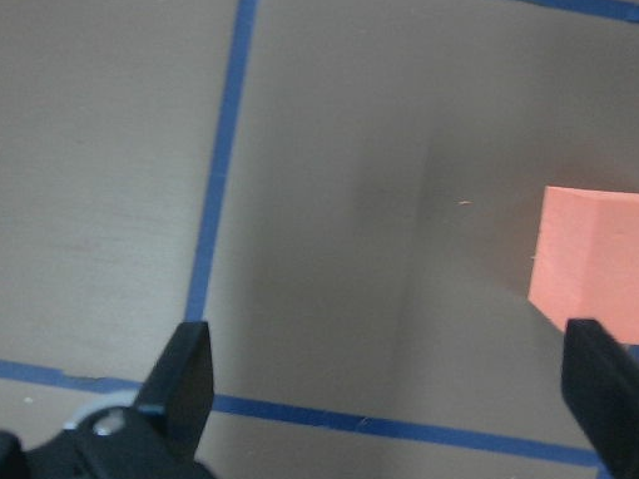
[request] how far forward along the tool axis is the orange block seen at (627, 266) relative to the finger tips
Tell me briefly.
[reply] Estimated 10 centimeters.
[request] Does the end effector need a leftward or rightward shift to align with the orange block seen at (627, 266)? Tell me briefly.
[reply] The orange block seen at (627, 266)? right.
